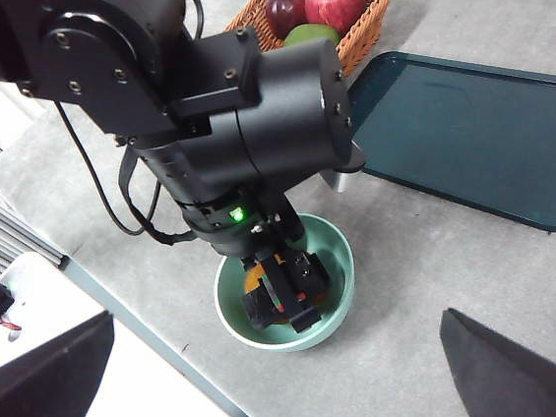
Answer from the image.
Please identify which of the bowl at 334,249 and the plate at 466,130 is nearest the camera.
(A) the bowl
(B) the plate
(A)
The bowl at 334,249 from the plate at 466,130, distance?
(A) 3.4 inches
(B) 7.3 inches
(B)
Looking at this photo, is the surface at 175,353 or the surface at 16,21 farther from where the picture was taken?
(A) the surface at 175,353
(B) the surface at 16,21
(A)
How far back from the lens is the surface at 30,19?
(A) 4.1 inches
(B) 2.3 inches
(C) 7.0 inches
(C)
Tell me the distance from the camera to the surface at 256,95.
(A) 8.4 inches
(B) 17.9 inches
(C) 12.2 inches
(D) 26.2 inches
(A)
